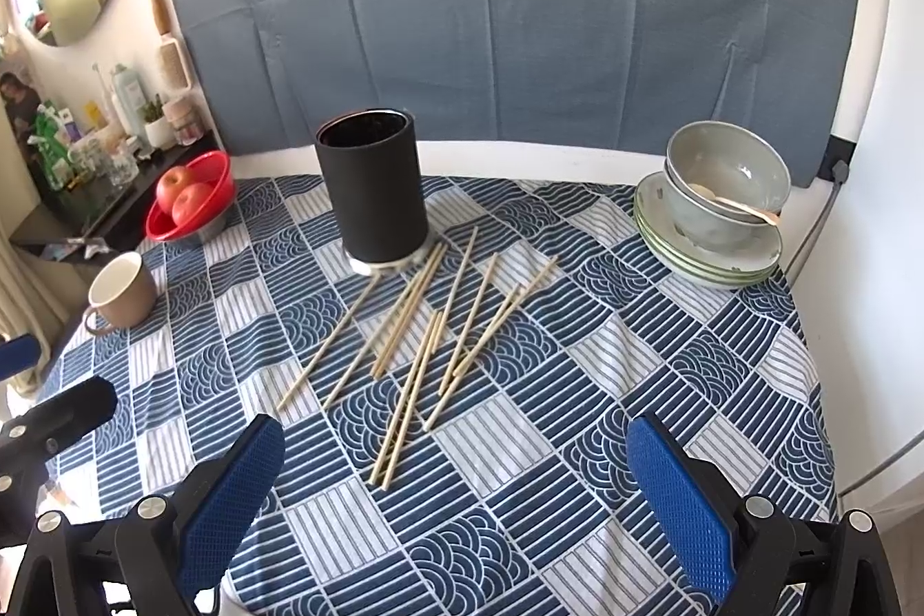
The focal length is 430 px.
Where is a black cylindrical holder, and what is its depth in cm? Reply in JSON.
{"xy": [365, 150], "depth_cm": 38.6}
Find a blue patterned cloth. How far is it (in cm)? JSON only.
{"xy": [514, 554], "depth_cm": 27.7}
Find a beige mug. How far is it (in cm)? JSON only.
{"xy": [124, 290], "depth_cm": 42.8}
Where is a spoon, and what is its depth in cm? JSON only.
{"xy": [770, 218], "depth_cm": 31.3}
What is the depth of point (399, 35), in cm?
55.9
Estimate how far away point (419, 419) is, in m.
0.365
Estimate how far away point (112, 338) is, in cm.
46.3
